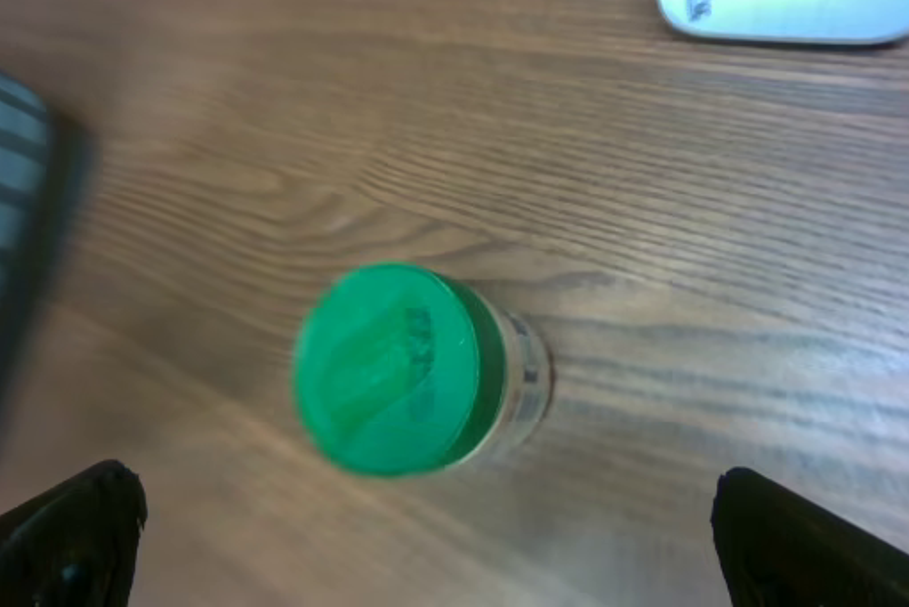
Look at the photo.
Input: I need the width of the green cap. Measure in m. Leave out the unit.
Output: 0.068
